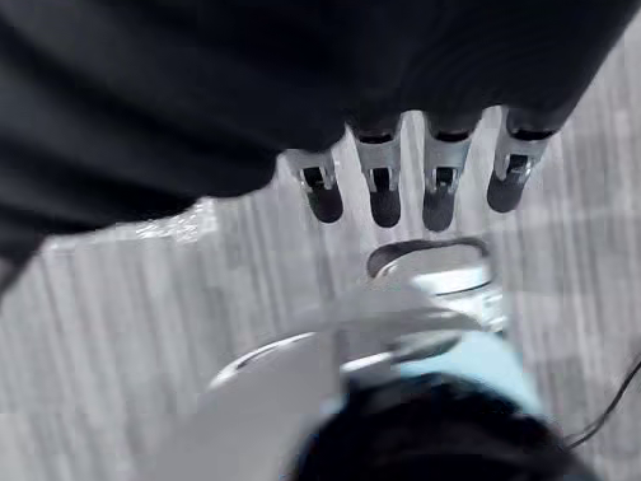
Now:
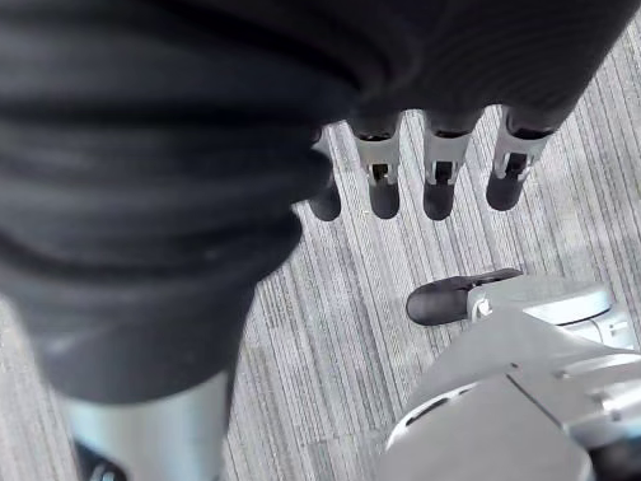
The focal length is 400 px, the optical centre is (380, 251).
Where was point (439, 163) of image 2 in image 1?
on the gripper
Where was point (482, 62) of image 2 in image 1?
on the gripper
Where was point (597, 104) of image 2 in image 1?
hidden
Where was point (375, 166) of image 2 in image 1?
on the gripper
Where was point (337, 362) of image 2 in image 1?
[297, 309]
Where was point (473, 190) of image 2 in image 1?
hidden
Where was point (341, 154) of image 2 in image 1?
hidden
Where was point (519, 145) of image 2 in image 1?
on the gripper
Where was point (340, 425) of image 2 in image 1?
hidden
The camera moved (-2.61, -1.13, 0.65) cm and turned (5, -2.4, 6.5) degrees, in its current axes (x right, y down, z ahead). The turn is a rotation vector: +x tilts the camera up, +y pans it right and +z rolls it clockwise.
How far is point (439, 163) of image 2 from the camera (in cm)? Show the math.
Match in image 1: it moves with the camera, so can't triangulate
Depth by eye ≈ 18.1 cm
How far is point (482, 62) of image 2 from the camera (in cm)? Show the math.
Match in image 1: it moves with the camera, so can't triangulate
Depth by eye ≈ 7.4 cm
